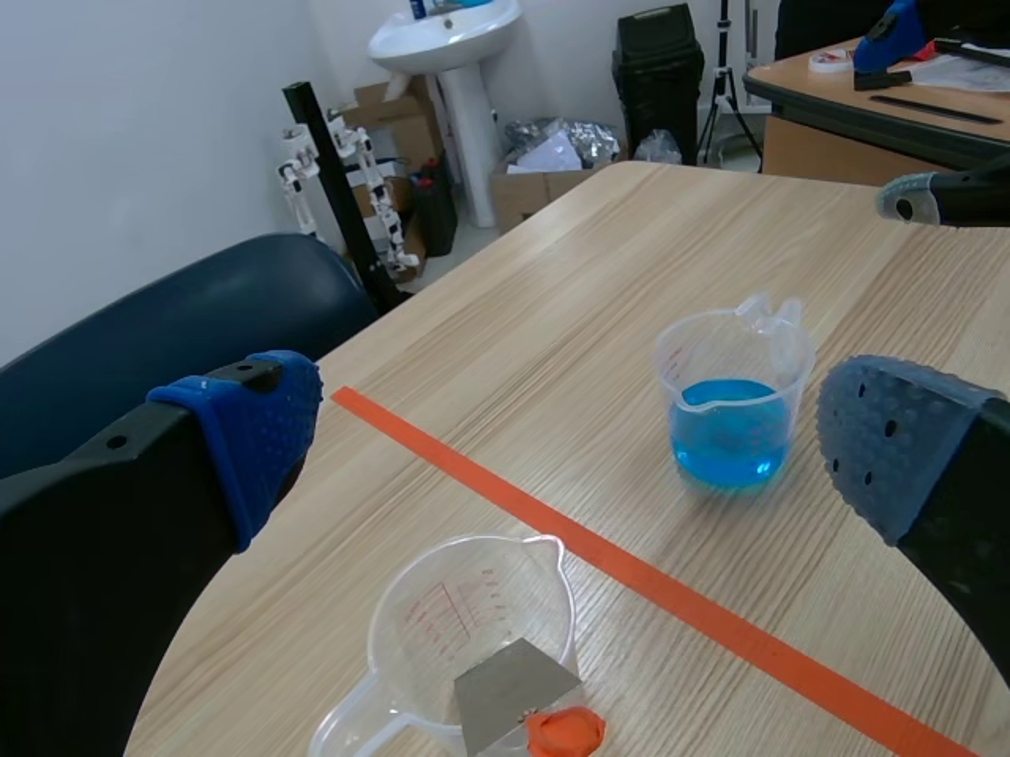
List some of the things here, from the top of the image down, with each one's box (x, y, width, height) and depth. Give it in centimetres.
white pedestal sink: [369, 0, 152, 227], 203.3 cm
black tripod: [699, 0, 65, 164], 235.0 cm
black trash bin: [612, 5, 92, 161], 213.9 cm
white tape roll: [810, 49, 42, 25], 97.7 cm
wooden desk: [743, 55, 267, 131], 94.6 cm
cardboard box: [341, 77, 102, 95], 239.8 cm
black trash bin: [410, 153, 48, 106], 234.6 cm
cardboard box: [491, 159, 112, 74], 237.3 cm
wooden desk: [128, 164, 882, 593], 55.0 cm
dark blue chair: [0, 235, 377, 244], 70.1 cm
clear plastic measuring cup: [655, 295, 161, 192], 42.9 cm
orange tape strip: [333, 388, 641, 369], 28.3 cm
clear plastic measuring cup: [309, 536, 269, 221], 32.4 cm
metal scraper: [454, 639, 128, 118], 25.2 cm

